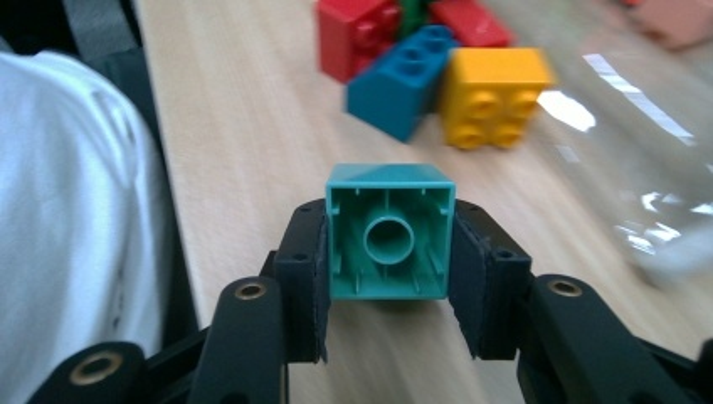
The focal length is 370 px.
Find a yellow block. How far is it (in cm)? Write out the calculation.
Pixel: (496, 79)
Edges: (494, 144), (497, 50)
Size in the image = √((497 − 494)² + (144 − 50)²) = 94 px
Real size ≈ 3.4 cm
Depth = focal length × real size ÷ size in the image = 370 × 3.4 ÷ 94 = 13.4 cm
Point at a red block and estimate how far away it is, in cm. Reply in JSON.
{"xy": [357, 22], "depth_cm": 13.9}
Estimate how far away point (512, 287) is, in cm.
7.1
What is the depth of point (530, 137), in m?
0.15
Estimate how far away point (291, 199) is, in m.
0.13
